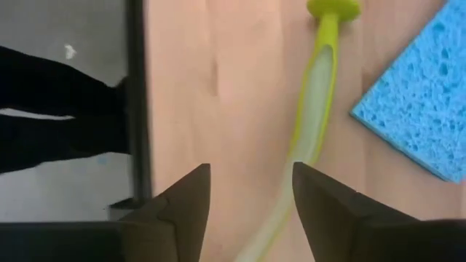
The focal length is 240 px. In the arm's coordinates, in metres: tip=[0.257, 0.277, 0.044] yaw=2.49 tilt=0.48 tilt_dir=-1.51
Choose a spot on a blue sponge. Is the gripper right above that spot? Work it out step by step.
Blue sponge: at (411, 108)
Going straight down, the gripper lands at: (271, 159)
Gap right in the picture ~ 0.075 m
Gap up in the picture ~ 0.031 m
Picture right, in the arm's axes = (cos(yaw), sin(yaw)) = (cos(2.49), sin(2.49)) = (-0.795, 0.606)
Picture up, in the arm's axes = (-sin(yaw), cos(yaw)) = (-0.606, -0.795)
Move = gap right * picture right + gap up * picture up = 0.075 * (-0.795, 0.606) + 0.031 * (-0.606, -0.795) = (-0.078, 0.021) m
New position = tip + move = (0.257, 0.277) + (-0.078, 0.021) = (0.179, 0.298) m
Length of the move = sqrt((-0.078)**2 + 0.021**2) = 0.081 m
Lined up (within 0.02 m)? 0.081 >= 0.02, so no
